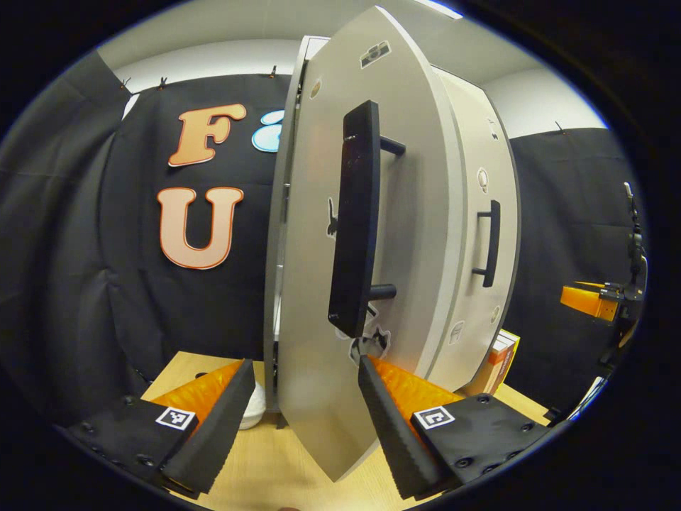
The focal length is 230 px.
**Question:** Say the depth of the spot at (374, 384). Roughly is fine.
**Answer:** About 4 inches

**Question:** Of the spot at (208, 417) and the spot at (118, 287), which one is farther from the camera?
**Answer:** The spot at (118, 287)

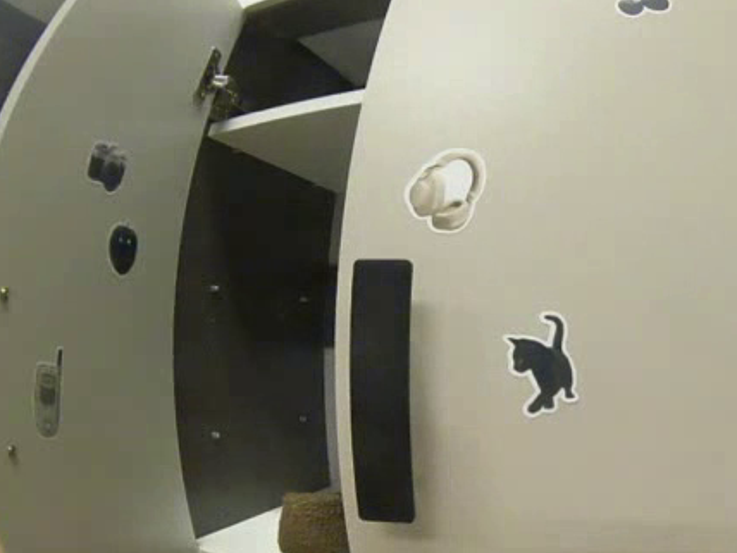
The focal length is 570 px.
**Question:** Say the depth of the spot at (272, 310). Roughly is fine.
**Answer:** About 27 inches

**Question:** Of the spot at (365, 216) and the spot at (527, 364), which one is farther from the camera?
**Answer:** The spot at (365, 216)

